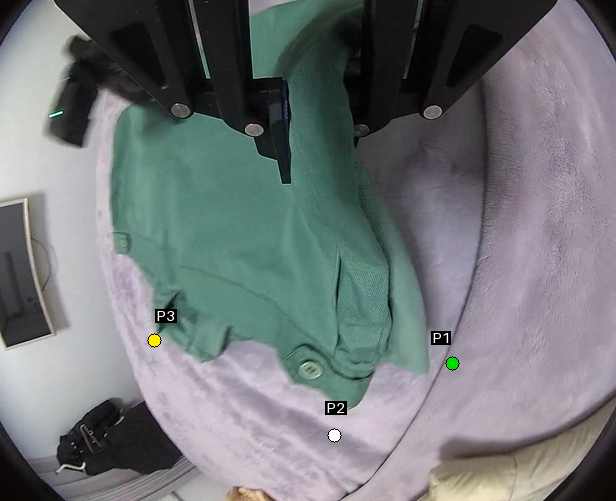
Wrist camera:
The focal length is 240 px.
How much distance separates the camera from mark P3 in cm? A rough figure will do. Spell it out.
thirty-five centimetres
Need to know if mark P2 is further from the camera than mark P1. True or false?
true
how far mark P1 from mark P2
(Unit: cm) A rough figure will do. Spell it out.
sixteen centimetres
